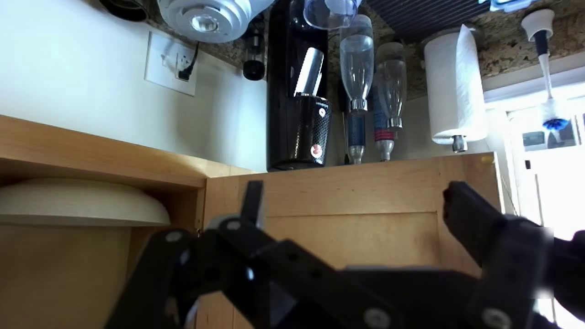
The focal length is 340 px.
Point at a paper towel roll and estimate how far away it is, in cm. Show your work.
Location: (451, 65)
Endpoints: (449, 34), (459, 134)
Size in the image = √((459 − 449)² + (134 − 34)²) = 100 px
Real size ≈ 28.6 cm
Distance from the camera = focal length × real size ÷ size in the image = 340 × 28.6 ÷ 100 = 97.2 cm
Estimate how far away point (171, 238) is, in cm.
10.5
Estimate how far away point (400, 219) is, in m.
0.335
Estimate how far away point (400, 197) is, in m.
0.341
